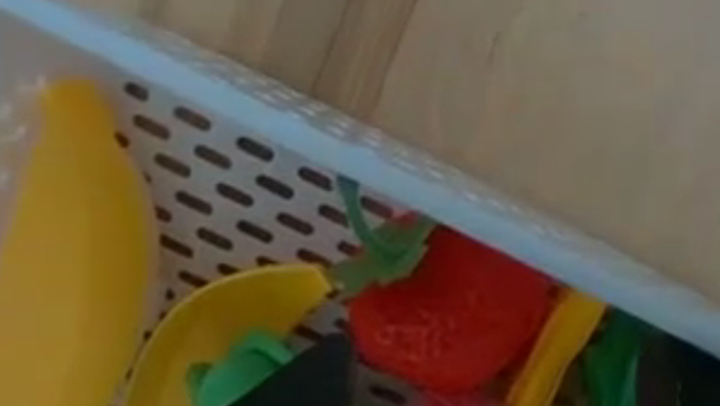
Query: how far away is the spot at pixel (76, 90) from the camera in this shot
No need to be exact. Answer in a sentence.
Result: From the viewpoint of this photo, the spot at pixel (76, 90) is 16 centimeters away.
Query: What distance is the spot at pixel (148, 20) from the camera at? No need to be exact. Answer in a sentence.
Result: From where the picture was taken, the spot at pixel (148, 20) is about 17 centimeters away.
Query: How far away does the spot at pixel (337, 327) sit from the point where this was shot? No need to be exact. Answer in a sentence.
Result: Relative to the camera, the spot at pixel (337, 327) sits at a depth of 17 centimeters.
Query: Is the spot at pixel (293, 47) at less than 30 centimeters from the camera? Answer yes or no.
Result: Yes.
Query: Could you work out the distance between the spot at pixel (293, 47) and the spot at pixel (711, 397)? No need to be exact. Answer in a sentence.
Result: As the crow flies, the spot at pixel (293, 47) to the spot at pixel (711, 397) is 11 centimeters.
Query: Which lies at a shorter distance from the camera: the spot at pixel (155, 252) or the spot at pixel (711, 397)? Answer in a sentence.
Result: Depth-wise, of the spot at pixel (155, 252) and the spot at pixel (711, 397), the nearer is the spot at pixel (711, 397).
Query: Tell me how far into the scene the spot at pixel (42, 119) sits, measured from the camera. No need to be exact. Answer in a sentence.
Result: The camera depth at the spot at pixel (42, 119) is 16 centimeters.
